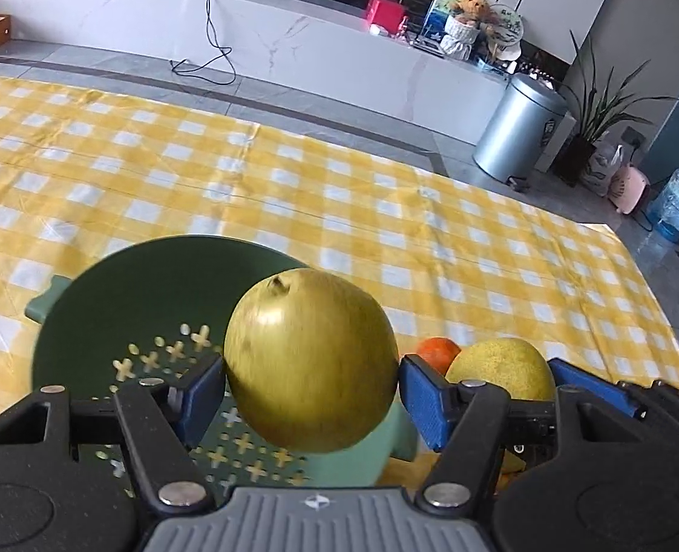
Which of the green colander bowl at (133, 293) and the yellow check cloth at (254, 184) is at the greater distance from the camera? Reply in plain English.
The yellow check cloth sits farther back.

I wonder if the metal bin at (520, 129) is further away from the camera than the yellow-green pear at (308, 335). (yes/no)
yes

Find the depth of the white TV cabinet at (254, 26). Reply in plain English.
The white TV cabinet at (254, 26) sits about 146 cm away.

